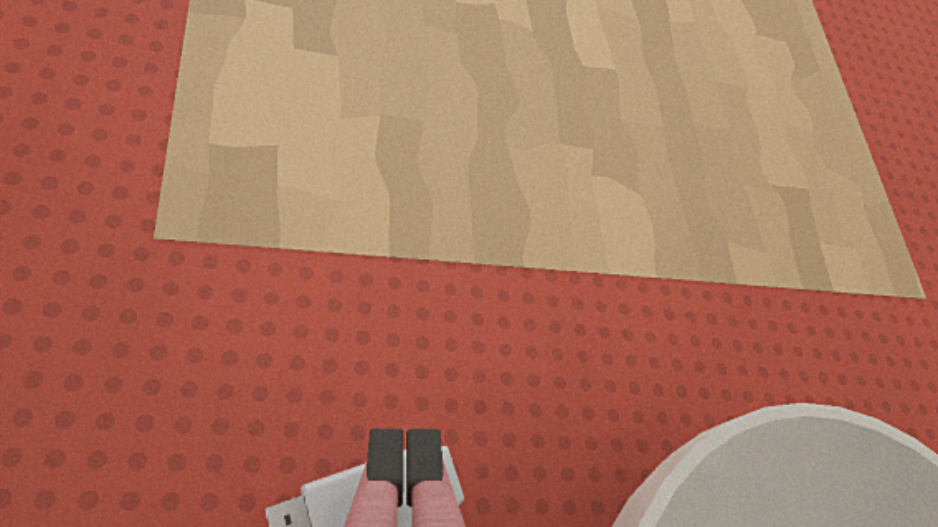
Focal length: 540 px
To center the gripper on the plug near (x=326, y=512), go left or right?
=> To bring the tool in line with the plug near (x=326, y=512), nudge it left.
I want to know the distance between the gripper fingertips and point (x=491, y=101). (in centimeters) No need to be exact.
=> The distance from the fingertips to point (x=491, y=101) is 13 centimeters.
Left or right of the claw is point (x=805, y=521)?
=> Aligning the TCP with point (x=805, y=521) requires a shift to the right.
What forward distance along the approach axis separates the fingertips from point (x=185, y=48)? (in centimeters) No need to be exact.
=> For the fingertips to be even with point (x=185, y=48), the arm must advance 9 centimeters.
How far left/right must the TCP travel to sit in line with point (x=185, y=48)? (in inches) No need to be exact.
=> The arm's lateral step to align the jaws with point (x=185, y=48) is 3 inches to the left.
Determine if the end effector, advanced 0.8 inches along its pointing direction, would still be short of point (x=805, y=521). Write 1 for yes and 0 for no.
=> 0
